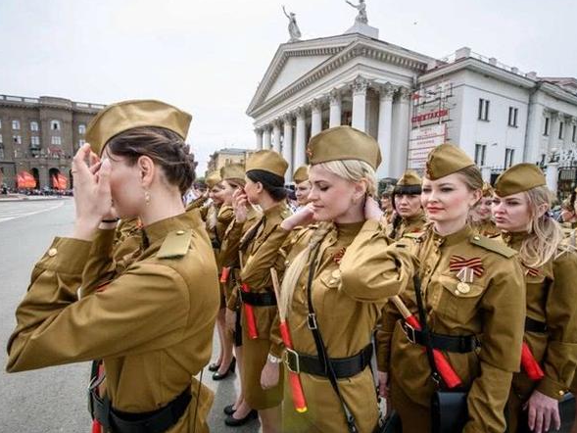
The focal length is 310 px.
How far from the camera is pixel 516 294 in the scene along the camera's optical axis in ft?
6.00

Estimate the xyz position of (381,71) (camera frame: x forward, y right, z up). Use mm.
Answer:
(27062, 8058, 12577)

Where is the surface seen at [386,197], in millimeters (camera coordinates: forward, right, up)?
(7835, 2453, 479)

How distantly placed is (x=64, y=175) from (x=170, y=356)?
291 ft

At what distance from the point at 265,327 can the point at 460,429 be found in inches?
61.5

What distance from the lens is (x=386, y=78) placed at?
1065 inches

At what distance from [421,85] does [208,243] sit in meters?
32.1

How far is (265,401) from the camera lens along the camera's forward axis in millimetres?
2631

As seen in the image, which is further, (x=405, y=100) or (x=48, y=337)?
(x=405, y=100)

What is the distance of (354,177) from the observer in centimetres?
172

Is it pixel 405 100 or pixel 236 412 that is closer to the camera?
pixel 236 412

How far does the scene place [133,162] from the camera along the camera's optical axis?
1325mm

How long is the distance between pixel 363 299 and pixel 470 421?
115 centimetres

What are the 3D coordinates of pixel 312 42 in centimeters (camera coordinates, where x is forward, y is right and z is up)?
(3216, 253, 1781)

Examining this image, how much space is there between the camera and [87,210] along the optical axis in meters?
1.23

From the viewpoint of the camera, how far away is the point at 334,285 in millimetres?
1666

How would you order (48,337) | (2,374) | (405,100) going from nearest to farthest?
(48,337) → (2,374) → (405,100)

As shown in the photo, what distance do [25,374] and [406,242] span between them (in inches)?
183

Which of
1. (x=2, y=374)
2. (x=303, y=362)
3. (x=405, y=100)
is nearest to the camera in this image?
(x=303, y=362)

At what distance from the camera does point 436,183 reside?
7.04 feet

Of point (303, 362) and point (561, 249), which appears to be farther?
point (561, 249)

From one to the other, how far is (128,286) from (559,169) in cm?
2357

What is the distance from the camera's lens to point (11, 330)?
16.1 feet
